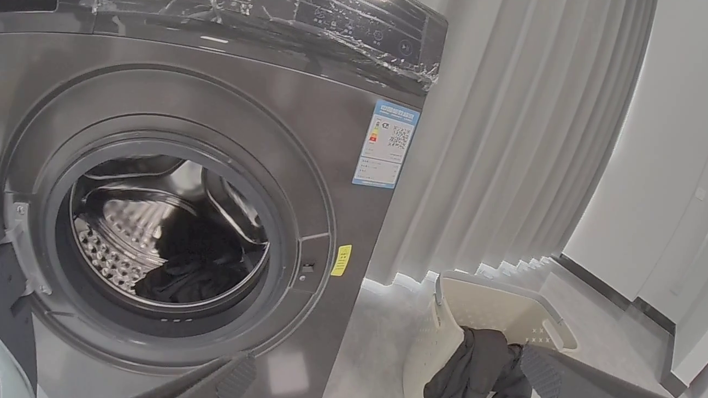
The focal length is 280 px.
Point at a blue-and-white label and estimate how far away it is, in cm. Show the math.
Position in the image: (391, 128)
Edge pixels: (372, 186), (399, 105)
Size in pixels = √((399 − 372)² + (186 − 105)²) = 85 px
True size ≈ 11.0 cm
Depth = focal length × true size ÷ size in pixels = 280 × 11.0 ÷ 85 = 36.2 cm
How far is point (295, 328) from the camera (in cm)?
43.7
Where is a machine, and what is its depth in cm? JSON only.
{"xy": [184, 107], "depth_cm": 23.9}
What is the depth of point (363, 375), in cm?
75.0
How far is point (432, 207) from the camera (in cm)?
113.0
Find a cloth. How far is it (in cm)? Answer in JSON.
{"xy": [483, 367], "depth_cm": 49.9}
